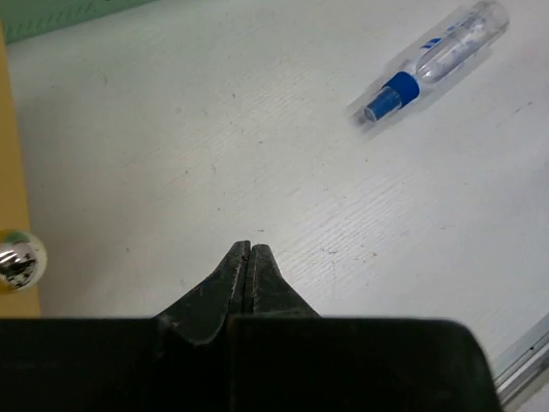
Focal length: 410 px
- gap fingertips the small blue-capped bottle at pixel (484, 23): 28.0 centimeters.
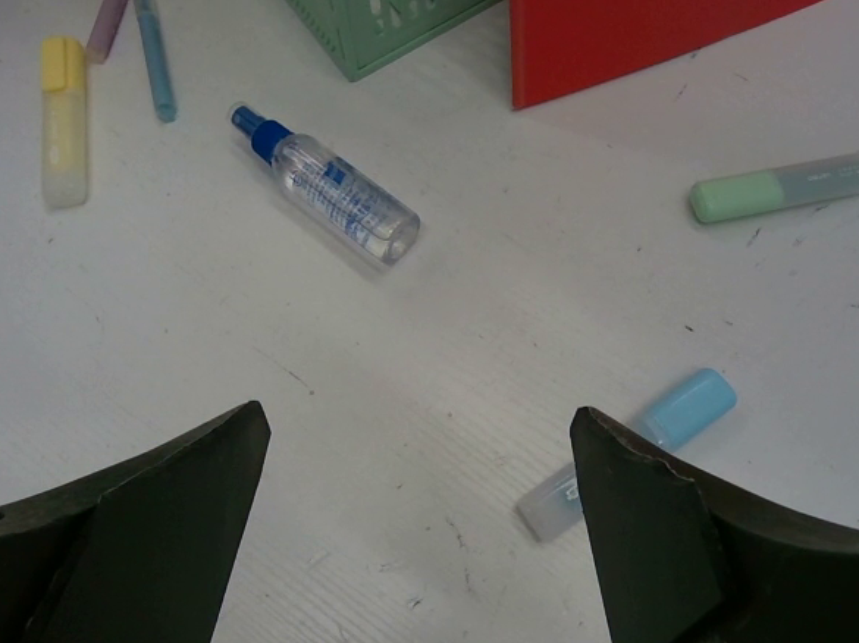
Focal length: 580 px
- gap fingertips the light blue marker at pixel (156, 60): 34.1 centimeters.
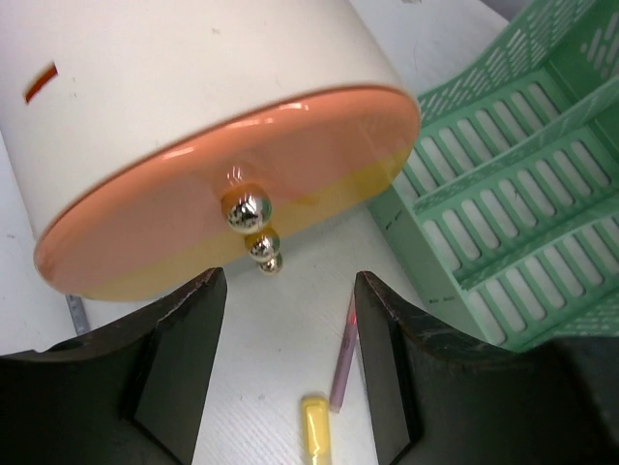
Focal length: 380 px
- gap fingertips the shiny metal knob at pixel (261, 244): 9.5 centimeters.
